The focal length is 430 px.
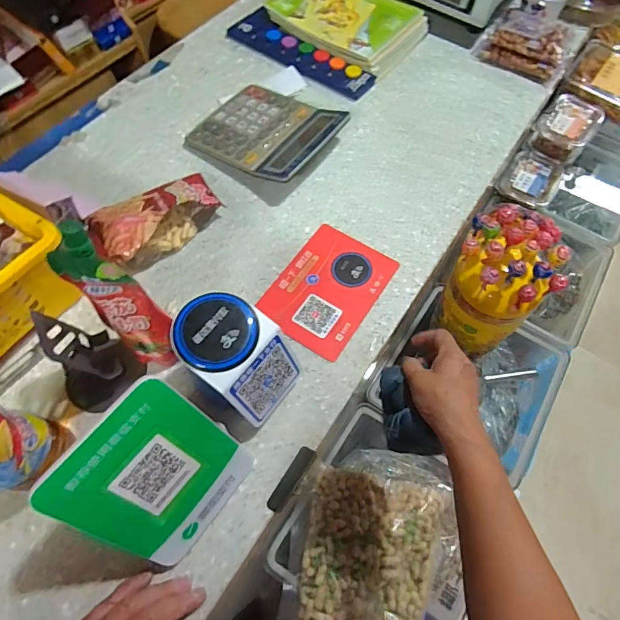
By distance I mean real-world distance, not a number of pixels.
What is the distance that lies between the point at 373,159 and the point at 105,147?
0.400 m

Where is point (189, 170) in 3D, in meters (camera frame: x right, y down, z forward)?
(-0.172, -0.204, 0.643)

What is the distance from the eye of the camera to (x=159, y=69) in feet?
2.475

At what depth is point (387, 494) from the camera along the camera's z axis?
0.679 metres

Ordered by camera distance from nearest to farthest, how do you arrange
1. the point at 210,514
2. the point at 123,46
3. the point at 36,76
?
the point at 210,514
the point at 36,76
the point at 123,46

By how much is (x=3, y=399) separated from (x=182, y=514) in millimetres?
246

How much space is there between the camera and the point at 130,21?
135.6 centimetres

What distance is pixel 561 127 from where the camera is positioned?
93.4 centimetres

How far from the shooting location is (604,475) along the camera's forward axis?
1258mm

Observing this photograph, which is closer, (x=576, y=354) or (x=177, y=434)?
(x=177, y=434)

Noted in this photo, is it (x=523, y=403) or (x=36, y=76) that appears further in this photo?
(x=36, y=76)

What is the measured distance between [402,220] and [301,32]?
0.433 meters

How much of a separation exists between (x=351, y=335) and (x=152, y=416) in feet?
0.769

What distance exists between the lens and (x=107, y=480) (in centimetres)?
35.0

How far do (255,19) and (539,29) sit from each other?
0.508 metres

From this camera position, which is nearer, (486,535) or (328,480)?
(486,535)

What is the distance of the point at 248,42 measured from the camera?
0.762 metres

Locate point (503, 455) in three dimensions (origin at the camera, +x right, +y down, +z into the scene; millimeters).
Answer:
(373, 278, 802)

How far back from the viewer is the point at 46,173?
646 mm

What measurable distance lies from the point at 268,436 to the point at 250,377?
9.6 cm

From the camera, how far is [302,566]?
0.664 meters

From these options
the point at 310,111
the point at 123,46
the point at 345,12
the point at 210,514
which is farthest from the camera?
the point at 123,46

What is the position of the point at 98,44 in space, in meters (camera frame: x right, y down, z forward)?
(-0.599, -0.766, 1.283)
